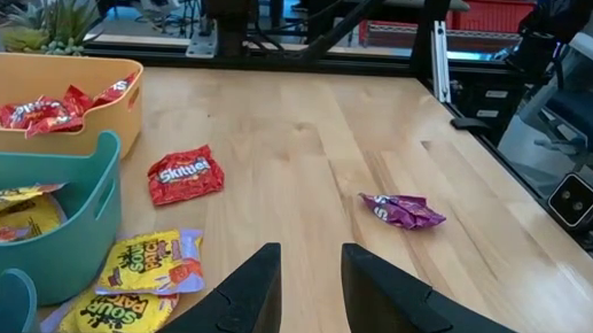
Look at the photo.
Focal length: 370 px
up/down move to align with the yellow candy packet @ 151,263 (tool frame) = Down 9.7cm
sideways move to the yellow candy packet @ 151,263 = Left 11.6cm
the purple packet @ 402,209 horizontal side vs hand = Right
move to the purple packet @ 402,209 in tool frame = Right 10.7cm, then down 8.6cm, then forward 24.9cm
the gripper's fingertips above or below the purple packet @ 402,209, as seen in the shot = Below
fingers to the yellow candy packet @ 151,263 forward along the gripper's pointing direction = 16.2cm
